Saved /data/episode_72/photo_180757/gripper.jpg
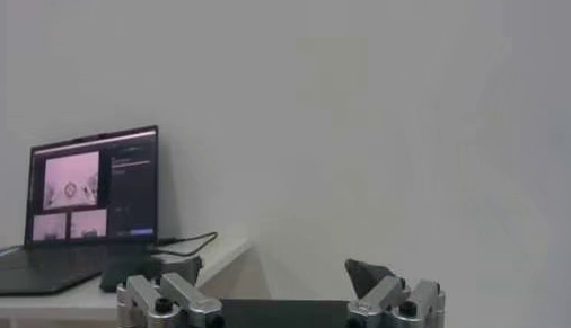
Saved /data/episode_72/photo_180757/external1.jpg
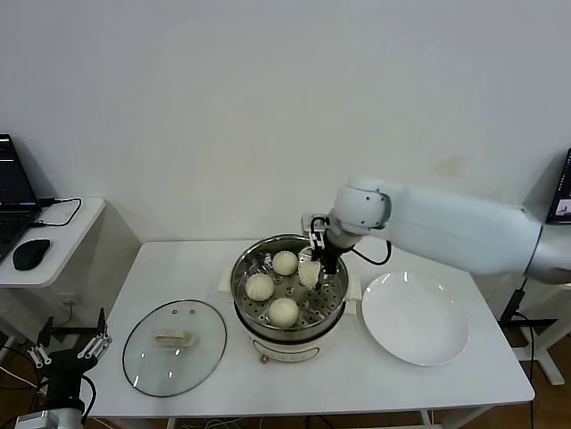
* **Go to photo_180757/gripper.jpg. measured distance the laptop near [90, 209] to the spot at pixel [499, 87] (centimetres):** 82.7
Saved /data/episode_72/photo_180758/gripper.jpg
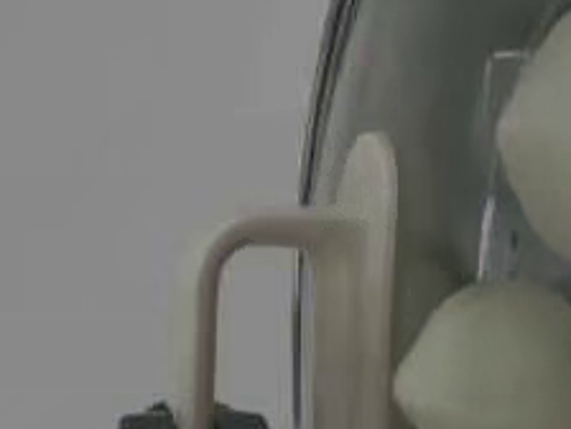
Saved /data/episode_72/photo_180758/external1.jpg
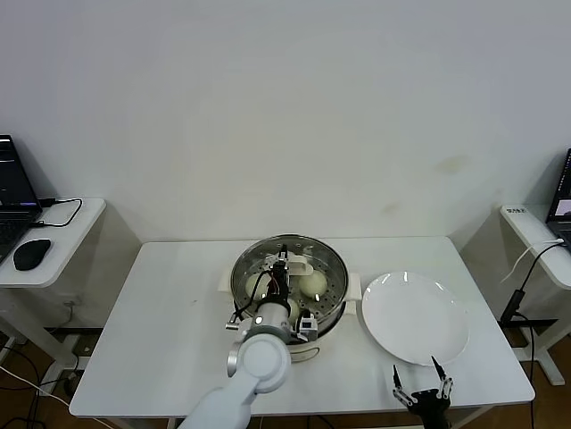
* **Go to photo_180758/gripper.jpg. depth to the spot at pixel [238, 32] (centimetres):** 52.9
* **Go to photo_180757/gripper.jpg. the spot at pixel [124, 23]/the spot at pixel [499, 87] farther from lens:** spot at pixel [124, 23]
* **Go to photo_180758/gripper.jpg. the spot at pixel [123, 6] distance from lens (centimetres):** 51.6
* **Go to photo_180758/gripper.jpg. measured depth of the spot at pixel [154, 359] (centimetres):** 52.3
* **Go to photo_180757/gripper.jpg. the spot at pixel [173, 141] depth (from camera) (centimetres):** 78.7
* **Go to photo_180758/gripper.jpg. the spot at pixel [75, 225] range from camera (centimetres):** 51.6
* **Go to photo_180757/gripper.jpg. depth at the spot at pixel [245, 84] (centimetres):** 74.8
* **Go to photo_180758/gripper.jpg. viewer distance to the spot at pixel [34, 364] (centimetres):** 50.8
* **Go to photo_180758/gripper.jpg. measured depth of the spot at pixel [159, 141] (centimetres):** 52.1
